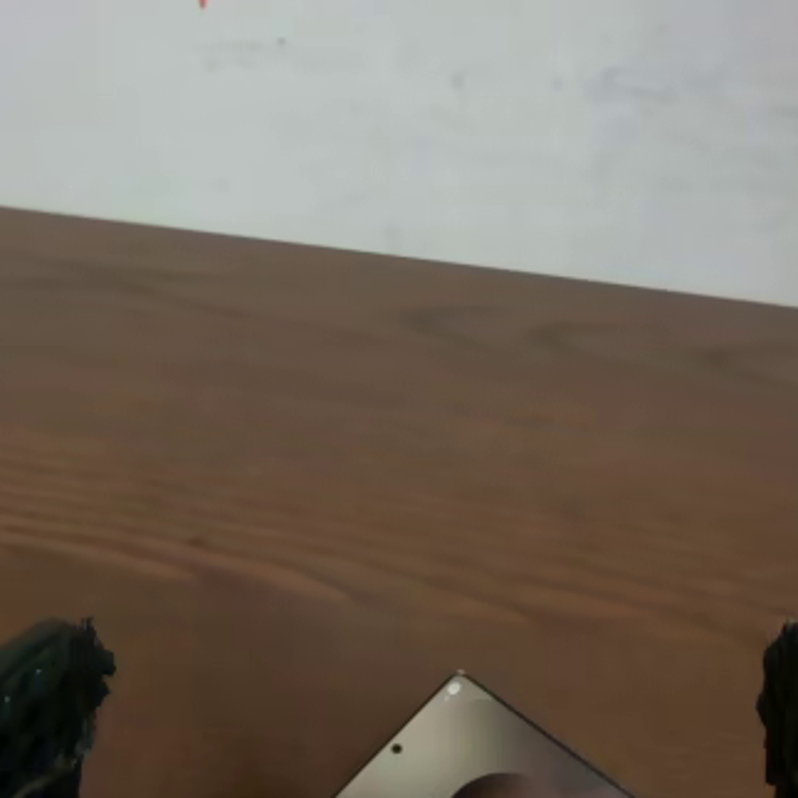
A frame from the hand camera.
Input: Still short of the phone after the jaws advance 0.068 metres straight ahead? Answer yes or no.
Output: Yes.
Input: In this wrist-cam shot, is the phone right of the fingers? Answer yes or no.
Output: Yes.
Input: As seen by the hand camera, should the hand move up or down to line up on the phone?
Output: down
